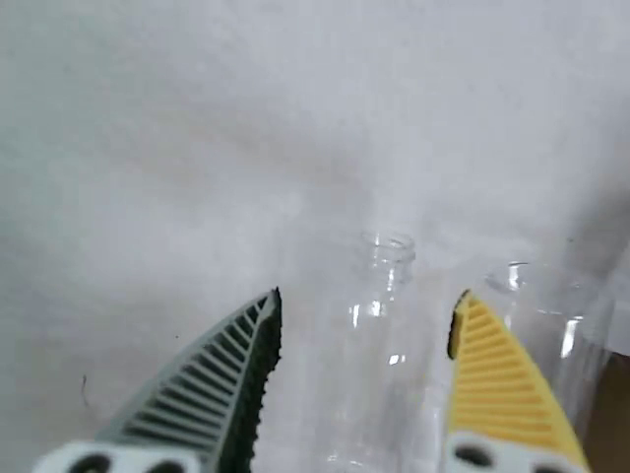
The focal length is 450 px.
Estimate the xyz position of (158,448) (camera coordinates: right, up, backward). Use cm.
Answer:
(-2.6, -3.7, -7.8)

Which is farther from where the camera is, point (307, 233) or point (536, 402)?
point (307, 233)

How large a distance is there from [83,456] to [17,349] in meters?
0.132

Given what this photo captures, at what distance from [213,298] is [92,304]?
0.048 meters

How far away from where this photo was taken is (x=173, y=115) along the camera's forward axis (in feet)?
0.524

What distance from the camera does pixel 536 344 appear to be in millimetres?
182

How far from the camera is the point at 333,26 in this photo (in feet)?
0.508

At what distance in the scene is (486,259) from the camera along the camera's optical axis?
0.575 feet

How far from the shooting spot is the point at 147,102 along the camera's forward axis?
0.517 feet

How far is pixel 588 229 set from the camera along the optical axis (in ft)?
0.576

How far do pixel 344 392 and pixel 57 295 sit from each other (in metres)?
0.122

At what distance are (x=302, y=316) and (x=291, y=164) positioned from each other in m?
0.060

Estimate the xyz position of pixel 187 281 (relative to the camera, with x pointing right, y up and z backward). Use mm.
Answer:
(-47, -19, -175)

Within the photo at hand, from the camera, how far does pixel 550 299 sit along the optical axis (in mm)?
180

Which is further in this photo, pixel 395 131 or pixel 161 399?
pixel 395 131

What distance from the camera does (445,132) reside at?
16.5cm

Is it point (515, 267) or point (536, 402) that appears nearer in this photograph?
point (536, 402)

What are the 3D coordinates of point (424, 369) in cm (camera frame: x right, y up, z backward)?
(5.0, -5.7, -19.1)

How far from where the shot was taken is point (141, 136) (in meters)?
0.162

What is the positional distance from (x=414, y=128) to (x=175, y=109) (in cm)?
8.6

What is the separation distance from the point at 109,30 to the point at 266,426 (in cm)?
16.7
